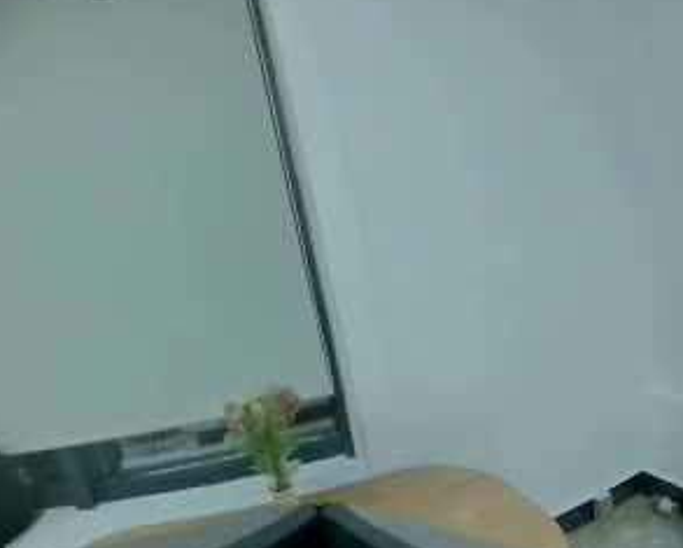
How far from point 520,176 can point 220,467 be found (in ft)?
4.149

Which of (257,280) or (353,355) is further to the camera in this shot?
(257,280)

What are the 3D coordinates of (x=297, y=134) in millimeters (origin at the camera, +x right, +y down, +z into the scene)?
(-103, -339, 835)

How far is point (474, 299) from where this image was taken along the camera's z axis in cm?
84.1

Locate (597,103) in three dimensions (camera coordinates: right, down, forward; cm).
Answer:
(82.7, -57.6, 98.9)

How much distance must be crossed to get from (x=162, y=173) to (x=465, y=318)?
3.035 feet

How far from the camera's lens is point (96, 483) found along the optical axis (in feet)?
2.892

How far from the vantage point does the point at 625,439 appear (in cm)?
90.1

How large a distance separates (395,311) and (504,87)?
0.721 meters

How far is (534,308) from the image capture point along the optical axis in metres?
0.869

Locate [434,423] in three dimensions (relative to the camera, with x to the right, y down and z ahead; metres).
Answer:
(0.232, 0.358, 0.797)

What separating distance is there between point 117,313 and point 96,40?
966 millimetres

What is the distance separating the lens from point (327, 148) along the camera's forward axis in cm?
81.8

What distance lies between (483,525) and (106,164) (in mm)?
1323

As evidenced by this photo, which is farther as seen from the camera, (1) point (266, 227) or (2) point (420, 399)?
(1) point (266, 227)

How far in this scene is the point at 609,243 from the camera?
3.054ft

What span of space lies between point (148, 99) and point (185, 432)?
1117mm

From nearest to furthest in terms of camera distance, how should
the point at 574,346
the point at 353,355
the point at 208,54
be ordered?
the point at 353,355 → the point at 574,346 → the point at 208,54

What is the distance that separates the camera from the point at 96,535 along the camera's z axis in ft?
2.311

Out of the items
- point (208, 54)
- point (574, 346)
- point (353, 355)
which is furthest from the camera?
point (208, 54)

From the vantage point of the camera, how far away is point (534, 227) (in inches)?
34.98

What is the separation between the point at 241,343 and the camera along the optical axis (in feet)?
3.075
